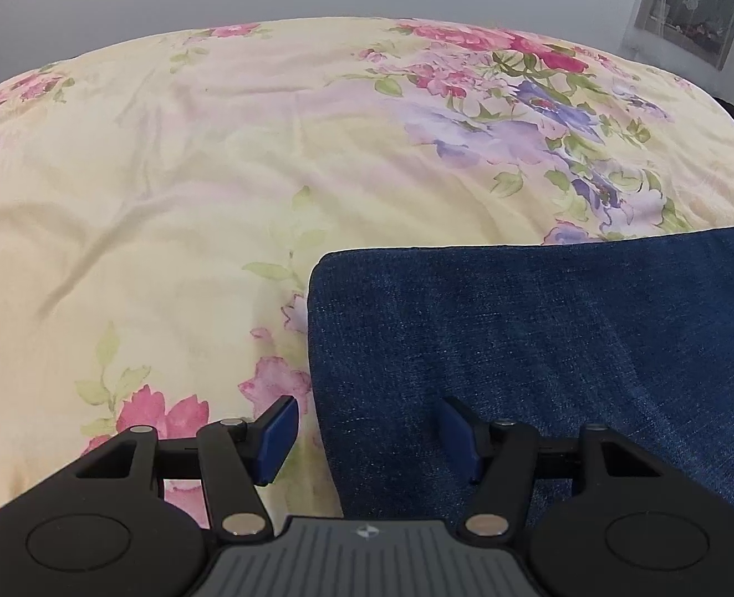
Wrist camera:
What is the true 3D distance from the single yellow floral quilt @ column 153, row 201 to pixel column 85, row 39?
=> 167.8 cm
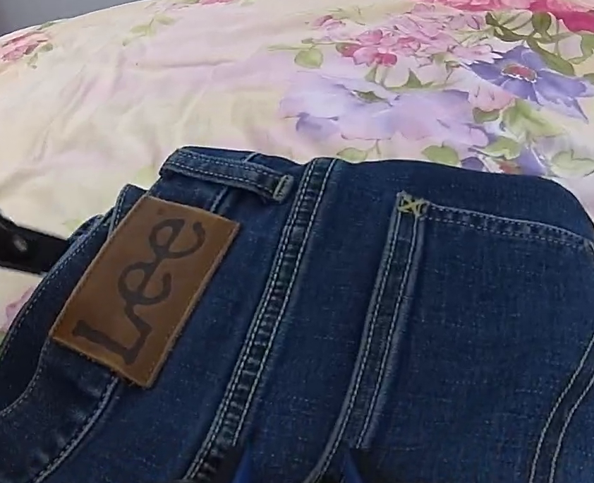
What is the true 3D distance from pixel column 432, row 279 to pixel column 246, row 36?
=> 39.6 cm
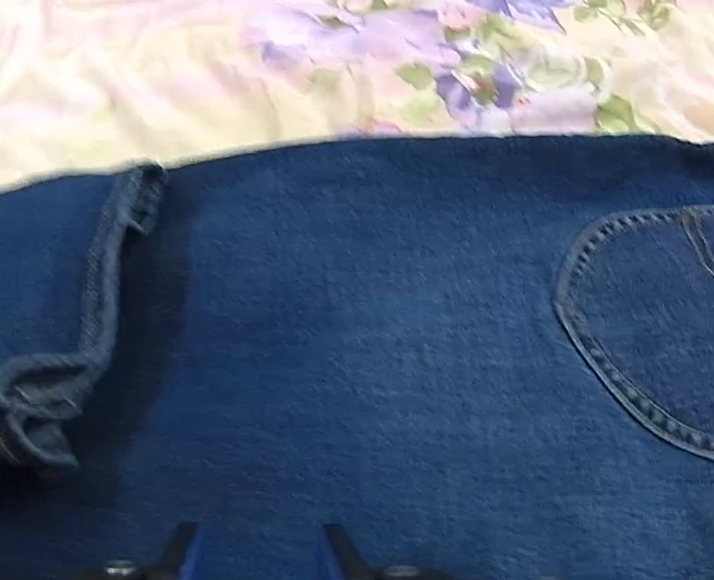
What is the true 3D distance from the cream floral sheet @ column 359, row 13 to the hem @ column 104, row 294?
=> 28.1 cm
